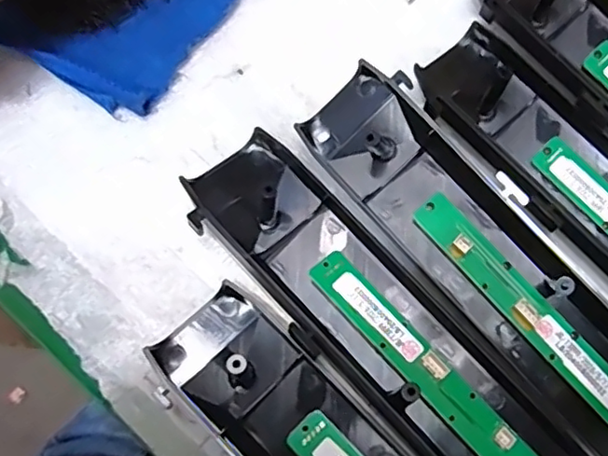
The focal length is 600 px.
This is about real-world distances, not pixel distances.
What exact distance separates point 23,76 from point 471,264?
248mm

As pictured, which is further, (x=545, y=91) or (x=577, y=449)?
(x=545, y=91)

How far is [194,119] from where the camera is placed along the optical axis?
318 mm

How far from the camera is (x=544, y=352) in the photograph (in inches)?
10.10

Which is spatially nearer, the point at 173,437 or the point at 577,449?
the point at 577,449

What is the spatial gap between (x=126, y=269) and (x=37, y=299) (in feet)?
0.159

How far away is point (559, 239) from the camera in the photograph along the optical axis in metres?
0.275

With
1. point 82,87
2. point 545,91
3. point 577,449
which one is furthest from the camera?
point 82,87

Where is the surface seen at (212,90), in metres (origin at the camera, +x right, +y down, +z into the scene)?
(-0.045, -0.070, 0.322)

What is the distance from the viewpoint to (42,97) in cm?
33.2

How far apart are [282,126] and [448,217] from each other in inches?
3.87

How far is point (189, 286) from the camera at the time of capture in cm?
29.3

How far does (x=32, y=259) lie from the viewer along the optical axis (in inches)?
12.46

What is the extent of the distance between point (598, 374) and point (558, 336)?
2.4 cm

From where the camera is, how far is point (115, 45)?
33.1 cm

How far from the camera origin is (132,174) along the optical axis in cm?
31.1

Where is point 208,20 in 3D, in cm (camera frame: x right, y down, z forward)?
(-4.7, -10.8, 32.6)

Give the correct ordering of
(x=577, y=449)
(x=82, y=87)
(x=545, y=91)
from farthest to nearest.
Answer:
(x=82, y=87), (x=545, y=91), (x=577, y=449)

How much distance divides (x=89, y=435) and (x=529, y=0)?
44.2 centimetres

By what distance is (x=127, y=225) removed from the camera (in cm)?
30.4

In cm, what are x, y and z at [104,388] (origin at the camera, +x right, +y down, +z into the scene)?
(-9.0, 7.5, 29.5)

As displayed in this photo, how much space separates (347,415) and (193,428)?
7.1cm
